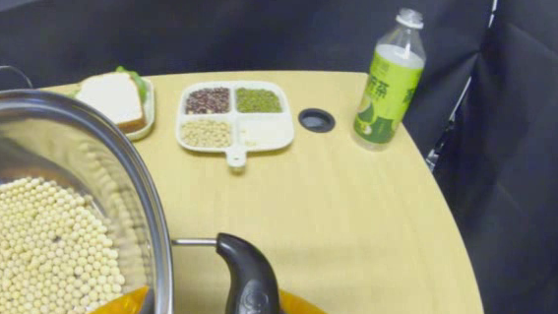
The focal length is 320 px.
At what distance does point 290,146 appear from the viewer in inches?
16.82

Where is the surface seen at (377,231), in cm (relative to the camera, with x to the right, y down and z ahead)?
(11.6, 9.3, 34.3)

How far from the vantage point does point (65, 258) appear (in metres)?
0.159

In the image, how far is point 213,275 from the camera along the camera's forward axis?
0.288 metres

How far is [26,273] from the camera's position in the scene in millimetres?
143

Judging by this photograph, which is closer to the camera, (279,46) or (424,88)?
(279,46)

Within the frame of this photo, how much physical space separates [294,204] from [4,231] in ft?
0.964

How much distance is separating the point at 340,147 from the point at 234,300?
351 mm

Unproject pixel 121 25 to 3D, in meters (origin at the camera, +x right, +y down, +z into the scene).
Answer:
(-0.301, -0.313, 0.534)

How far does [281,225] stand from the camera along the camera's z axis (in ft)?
1.108

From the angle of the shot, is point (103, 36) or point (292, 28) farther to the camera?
point (292, 28)

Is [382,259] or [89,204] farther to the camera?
[382,259]

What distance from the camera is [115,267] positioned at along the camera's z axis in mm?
161

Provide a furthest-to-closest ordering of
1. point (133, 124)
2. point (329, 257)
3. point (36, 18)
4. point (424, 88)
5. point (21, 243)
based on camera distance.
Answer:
point (424, 88) → point (36, 18) → point (133, 124) → point (329, 257) → point (21, 243)

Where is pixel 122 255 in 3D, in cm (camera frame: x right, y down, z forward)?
(-9.1, 6.8, 16.3)

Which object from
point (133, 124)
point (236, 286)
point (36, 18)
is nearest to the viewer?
point (236, 286)

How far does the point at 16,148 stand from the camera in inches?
6.76

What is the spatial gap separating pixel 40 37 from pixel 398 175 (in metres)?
0.731

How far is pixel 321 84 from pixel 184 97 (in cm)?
24.2

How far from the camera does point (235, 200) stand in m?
0.357

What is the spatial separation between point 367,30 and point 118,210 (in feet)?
2.240

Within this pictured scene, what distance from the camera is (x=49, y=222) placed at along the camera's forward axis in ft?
0.569

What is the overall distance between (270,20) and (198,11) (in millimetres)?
149
